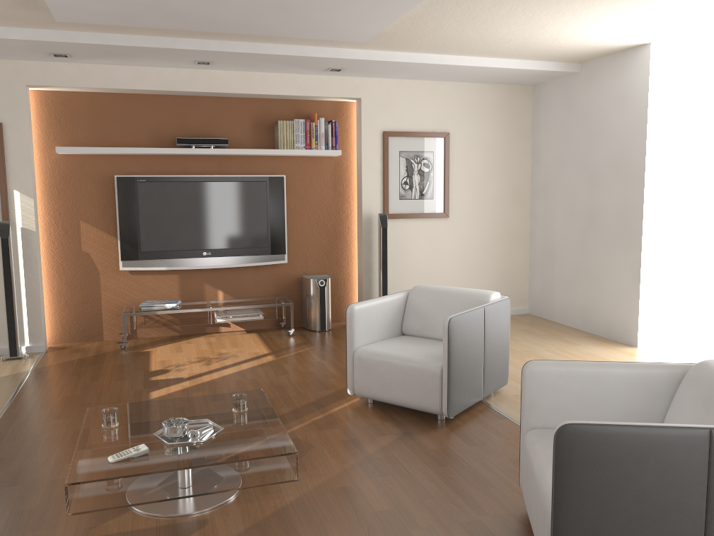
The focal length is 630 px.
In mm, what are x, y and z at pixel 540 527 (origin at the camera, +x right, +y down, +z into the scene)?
(644, 906, 2196)

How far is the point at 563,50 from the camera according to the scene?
5.48 metres

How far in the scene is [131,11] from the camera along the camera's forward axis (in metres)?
3.91

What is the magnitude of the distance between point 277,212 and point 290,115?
98cm

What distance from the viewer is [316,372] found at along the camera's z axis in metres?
4.85

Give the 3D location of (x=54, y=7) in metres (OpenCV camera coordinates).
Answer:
(-1.84, -1.58, 3.80)

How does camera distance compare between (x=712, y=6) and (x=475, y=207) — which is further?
(x=475, y=207)

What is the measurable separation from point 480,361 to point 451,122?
335 cm

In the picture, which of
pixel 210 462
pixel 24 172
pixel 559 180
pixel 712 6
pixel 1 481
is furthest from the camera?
pixel 559 180

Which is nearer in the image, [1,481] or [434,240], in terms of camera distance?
[1,481]

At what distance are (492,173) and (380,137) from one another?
4.40 feet

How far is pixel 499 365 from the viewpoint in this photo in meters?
4.19

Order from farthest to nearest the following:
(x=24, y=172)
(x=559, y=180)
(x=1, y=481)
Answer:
(x=559, y=180)
(x=24, y=172)
(x=1, y=481)

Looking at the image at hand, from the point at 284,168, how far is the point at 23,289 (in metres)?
2.63

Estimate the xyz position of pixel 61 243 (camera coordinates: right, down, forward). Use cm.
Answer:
(-272, -23, 577)

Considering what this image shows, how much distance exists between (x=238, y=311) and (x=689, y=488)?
473cm

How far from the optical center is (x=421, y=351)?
395 centimetres

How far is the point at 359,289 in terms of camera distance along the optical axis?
6.59 metres

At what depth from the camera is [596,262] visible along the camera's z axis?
5.97 m

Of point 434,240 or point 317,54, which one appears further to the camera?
point 434,240

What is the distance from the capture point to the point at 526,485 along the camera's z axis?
2.53 m

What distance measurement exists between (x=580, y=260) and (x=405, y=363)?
3.12 meters

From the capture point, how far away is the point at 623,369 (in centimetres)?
261
